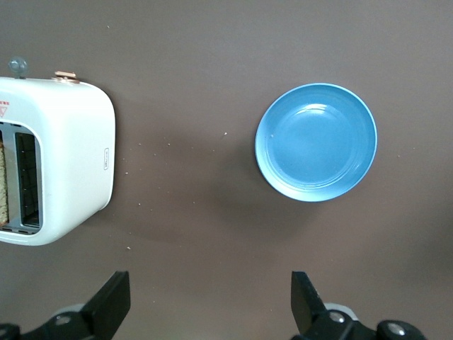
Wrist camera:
the blue plate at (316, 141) left-right relation to gripper - right
the white toaster fingertip range - 293 mm
the blue plate distance along gripper axis - 315 mm
